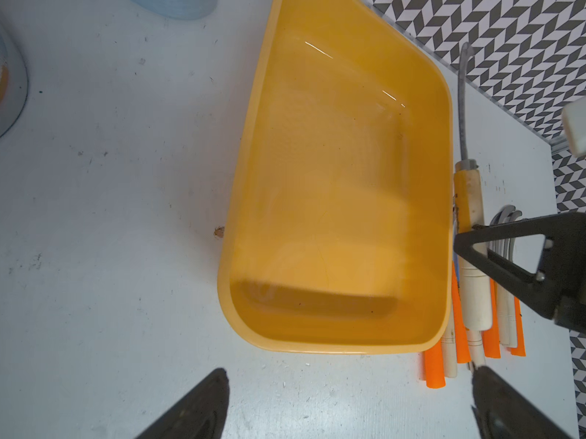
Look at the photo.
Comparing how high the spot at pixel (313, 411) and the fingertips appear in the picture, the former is lower.
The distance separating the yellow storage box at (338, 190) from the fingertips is 0.24 m.
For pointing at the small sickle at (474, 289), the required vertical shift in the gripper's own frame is down.
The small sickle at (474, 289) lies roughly 0.17 m from the fingertips.
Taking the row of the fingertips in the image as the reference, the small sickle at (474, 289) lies above it.
